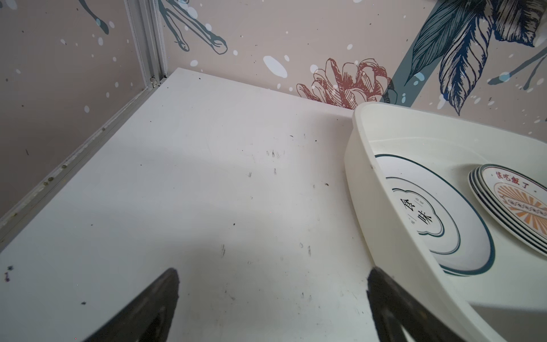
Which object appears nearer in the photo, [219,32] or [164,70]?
[219,32]

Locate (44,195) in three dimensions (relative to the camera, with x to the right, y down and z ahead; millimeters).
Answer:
(-293, 34, 247)

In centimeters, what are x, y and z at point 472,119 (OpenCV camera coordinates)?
(54.3, -12.0, 51.9)

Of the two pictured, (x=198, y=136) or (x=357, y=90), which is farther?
(x=357, y=90)

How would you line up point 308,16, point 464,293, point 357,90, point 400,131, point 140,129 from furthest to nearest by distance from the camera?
1. point 357,90
2. point 308,16
3. point 400,131
4. point 140,129
5. point 464,293

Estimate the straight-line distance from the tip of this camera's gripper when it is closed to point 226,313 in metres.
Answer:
0.110

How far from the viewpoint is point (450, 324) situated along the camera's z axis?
0.457 ft

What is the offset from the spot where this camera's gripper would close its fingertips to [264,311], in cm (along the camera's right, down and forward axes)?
(-0.6, 7.3, 8.3)

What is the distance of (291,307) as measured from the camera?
0.183 metres

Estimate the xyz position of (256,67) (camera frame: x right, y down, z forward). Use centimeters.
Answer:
(-3.7, -21.7, 45.0)

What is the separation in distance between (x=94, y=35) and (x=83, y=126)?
134 millimetres

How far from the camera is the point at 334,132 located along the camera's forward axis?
405 millimetres

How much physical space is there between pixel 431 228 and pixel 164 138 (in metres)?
0.399

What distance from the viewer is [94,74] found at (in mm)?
311

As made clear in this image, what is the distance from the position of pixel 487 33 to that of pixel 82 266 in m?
0.738

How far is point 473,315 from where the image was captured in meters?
0.125

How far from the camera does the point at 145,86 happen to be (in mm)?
439

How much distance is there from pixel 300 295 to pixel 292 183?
13.3cm

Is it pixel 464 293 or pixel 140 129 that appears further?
pixel 140 129

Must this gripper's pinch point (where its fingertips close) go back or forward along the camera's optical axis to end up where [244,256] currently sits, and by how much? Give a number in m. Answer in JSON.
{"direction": "forward", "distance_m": 0.109}

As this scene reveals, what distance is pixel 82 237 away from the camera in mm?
184

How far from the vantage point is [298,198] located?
0.873 feet

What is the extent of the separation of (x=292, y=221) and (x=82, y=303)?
20.2 cm

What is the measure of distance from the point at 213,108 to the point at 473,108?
2.138 feet

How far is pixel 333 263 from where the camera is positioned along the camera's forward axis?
217mm

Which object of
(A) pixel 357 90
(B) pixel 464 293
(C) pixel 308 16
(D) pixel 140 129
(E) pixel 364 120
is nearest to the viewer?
(B) pixel 464 293

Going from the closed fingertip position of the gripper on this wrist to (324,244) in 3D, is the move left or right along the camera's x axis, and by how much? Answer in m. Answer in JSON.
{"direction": "right", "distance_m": 0.063}
